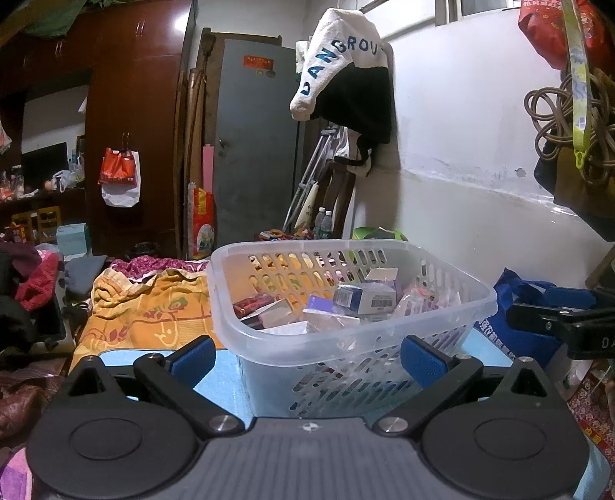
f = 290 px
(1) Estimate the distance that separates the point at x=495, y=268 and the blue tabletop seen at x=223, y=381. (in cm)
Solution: 83 centimetres.
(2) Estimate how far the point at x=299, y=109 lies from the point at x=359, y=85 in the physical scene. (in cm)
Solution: 31 centimetres.
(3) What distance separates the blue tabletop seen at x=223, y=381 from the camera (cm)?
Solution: 29 centimetres.
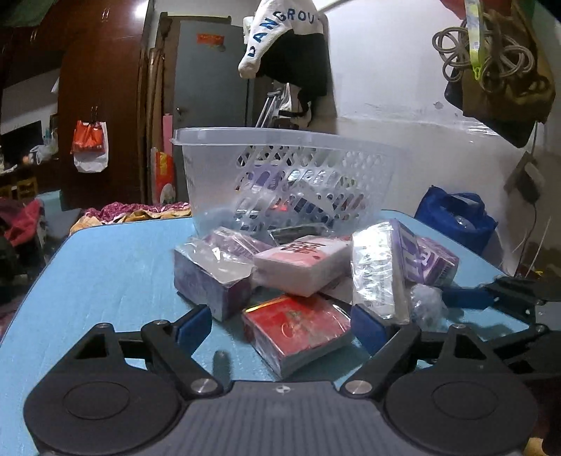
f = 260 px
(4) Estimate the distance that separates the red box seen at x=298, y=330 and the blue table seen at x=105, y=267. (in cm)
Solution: 21 centimetres.
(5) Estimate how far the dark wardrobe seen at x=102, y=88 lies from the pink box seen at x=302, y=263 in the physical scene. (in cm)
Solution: 239 centimetres.
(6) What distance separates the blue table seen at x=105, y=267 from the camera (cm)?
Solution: 23 centimetres.
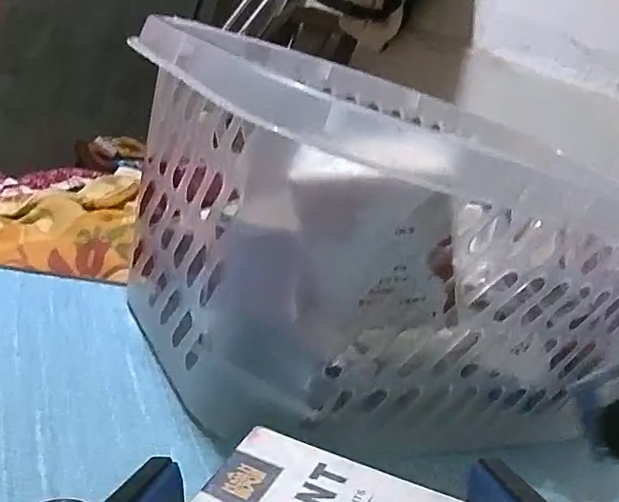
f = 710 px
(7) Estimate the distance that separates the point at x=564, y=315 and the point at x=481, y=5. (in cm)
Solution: 114 centimetres.
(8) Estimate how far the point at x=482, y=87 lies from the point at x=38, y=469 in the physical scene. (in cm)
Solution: 118 centimetres.
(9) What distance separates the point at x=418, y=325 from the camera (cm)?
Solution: 25 centimetres.
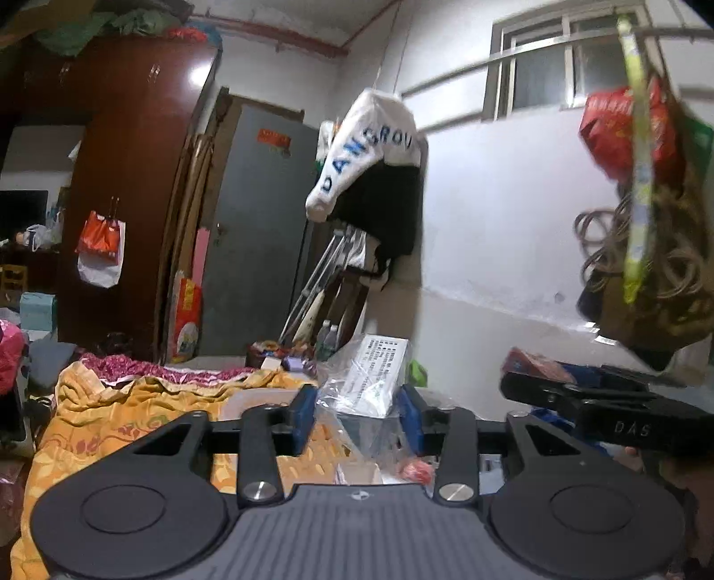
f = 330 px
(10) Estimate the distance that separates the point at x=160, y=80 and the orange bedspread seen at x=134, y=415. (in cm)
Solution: 211 centimetres.
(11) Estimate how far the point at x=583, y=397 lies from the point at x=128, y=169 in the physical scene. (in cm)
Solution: 236 centimetres.
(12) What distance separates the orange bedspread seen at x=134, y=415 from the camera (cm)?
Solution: 73 centimetres.
